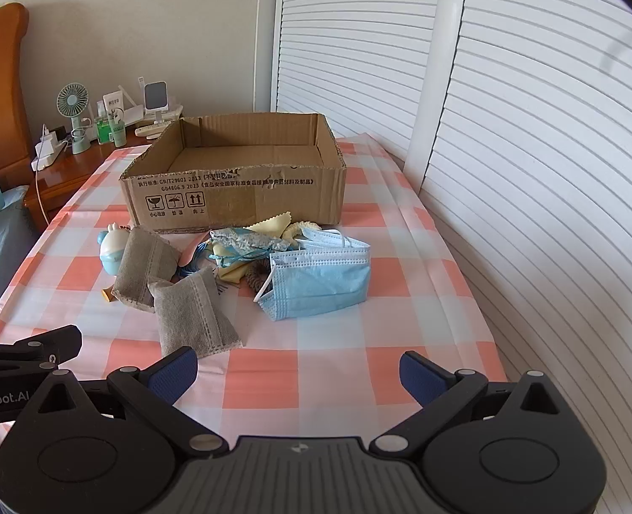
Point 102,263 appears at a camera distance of 27.5 centimeters.
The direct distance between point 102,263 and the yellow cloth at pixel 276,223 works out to 19.4 centimeters.
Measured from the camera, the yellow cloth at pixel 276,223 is 33.6 centimeters away.
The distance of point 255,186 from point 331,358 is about 19.1 centimeters.
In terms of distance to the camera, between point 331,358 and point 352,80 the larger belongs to point 352,80.
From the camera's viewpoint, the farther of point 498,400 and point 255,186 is point 255,186.
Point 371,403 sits 21.2 centimeters from the camera.
